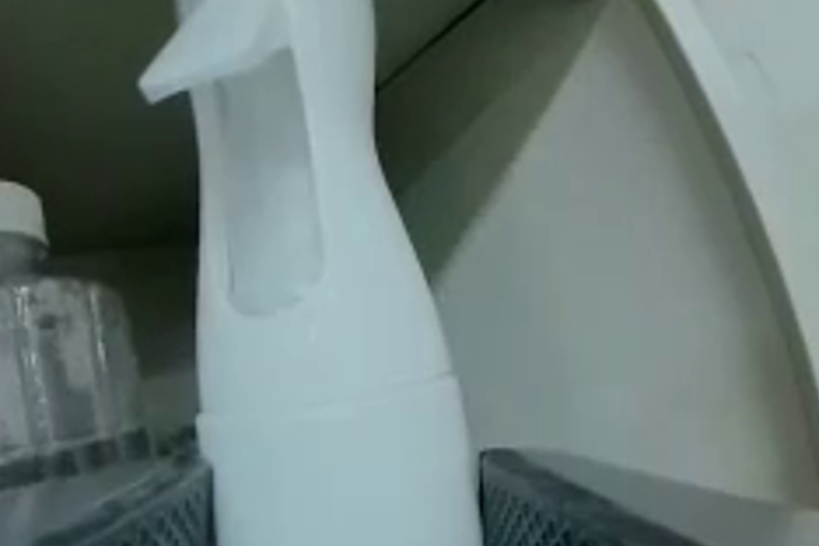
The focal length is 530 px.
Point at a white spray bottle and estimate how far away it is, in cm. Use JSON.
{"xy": [334, 439], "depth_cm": 8.3}
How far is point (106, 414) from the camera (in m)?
0.125
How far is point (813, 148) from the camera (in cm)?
13.1
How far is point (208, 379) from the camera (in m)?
0.092
